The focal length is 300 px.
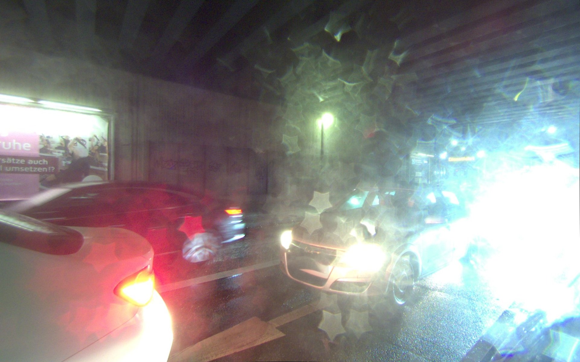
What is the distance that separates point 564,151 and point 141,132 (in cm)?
7899

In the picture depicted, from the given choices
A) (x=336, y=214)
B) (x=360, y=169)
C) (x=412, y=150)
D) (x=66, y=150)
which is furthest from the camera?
(x=412, y=150)

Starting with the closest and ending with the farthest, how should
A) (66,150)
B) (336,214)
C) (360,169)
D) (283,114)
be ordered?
(336,214) → (66,150) → (283,114) → (360,169)

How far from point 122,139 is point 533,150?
293 feet

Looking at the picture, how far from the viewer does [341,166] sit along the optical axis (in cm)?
1783

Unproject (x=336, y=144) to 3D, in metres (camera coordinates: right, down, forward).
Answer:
(2.93, -1.87, 17.51)

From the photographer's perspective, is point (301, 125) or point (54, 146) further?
point (301, 125)

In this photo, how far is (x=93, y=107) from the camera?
8.82 meters

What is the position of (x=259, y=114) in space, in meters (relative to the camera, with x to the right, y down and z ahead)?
(-1.24, -2.80, 13.71)

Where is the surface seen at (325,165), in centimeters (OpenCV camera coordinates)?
(222, -66, 1690)

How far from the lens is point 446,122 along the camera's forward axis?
68.0 feet

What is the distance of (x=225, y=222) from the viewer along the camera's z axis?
5.58m

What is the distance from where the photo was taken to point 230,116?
41.8 feet

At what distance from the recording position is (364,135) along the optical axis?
63.8ft

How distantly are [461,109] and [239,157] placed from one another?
1287cm

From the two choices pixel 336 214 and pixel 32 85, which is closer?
pixel 336 214

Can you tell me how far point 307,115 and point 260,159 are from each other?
3.84 metres

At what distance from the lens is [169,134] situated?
11.0 metres

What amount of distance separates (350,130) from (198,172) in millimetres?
10254

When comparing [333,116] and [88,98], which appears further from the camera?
[333,116]

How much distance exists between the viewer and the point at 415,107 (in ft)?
55.5

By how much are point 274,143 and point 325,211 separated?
972cm

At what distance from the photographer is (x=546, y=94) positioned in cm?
1386
